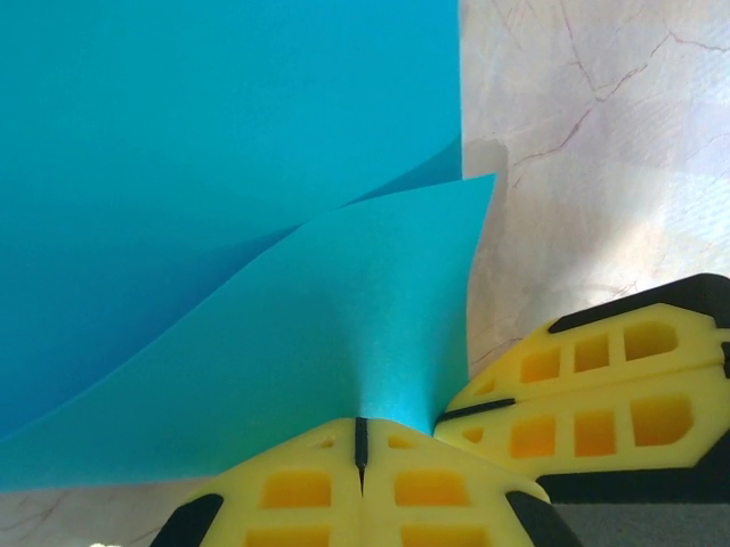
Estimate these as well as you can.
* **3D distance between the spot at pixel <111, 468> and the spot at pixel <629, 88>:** 142 millimetres.
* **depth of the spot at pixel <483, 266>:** 104 millimetres.
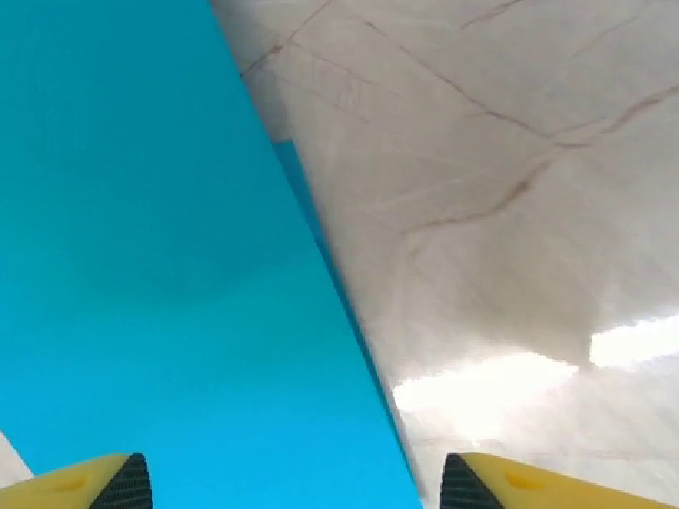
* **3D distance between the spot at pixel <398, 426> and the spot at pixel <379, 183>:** 57 millimetres.
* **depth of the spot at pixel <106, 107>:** 111 millimetres.
